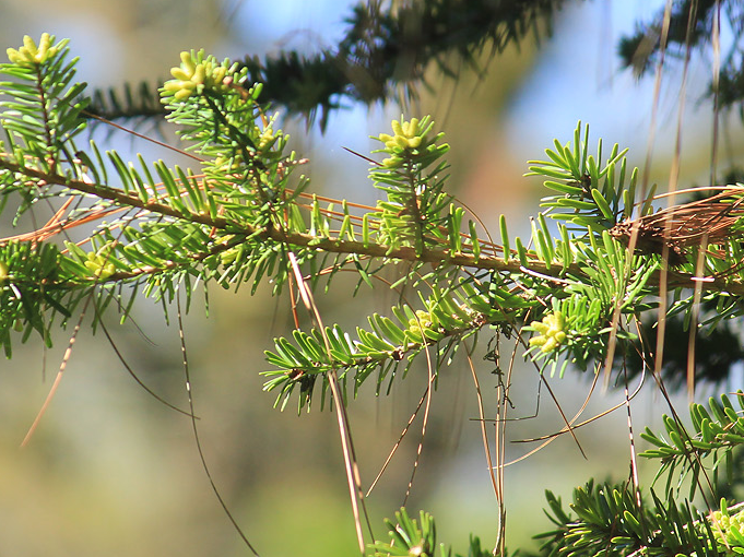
depth reading for the curved dry needle at (341, 416): 14.4 inches
the curved dry needle at (341, 416) size along longest axis: 4.3 inches
